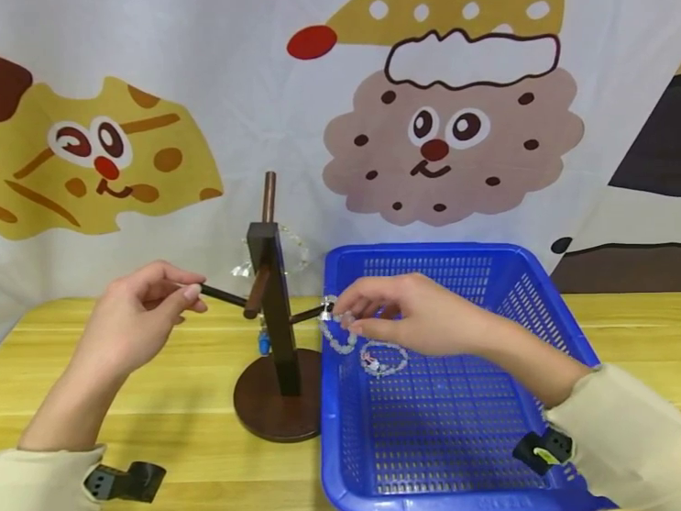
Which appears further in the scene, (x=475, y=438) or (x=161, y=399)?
(x=161, y=399)

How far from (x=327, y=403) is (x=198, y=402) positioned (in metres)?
0.20

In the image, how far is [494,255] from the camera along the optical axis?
56.0cm

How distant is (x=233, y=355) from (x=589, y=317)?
51.1 cm

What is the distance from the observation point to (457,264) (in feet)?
1.86

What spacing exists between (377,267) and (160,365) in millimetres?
304

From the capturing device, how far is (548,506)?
0.968 feet

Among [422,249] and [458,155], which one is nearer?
[458,155]

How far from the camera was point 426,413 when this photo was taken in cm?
46.4

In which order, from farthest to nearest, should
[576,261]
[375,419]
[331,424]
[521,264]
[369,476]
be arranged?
[576,261] → [521,264] → [375,419] → [369,476] → [331,424]

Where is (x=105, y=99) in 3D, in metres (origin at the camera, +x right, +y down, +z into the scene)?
(-0.209, -0.153, 0.406)

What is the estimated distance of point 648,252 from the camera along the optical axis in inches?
25.28

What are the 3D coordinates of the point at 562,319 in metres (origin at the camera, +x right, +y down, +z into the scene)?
(0.242, 0.076, 0.452)

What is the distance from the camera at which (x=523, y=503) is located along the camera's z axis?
0.30 m

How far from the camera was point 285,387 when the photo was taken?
0.46 meters

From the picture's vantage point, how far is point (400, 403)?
0.47 m

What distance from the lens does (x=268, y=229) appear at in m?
0.32

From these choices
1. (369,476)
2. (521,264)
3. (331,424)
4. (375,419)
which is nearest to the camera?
(331,424)

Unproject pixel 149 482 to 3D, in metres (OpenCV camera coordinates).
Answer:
(-0.138, 0.182, 0.304)

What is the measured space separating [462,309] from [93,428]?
0.26m

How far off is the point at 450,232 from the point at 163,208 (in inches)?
13.54

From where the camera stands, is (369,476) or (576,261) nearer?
(369,476)

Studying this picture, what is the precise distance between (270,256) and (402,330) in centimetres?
11.8
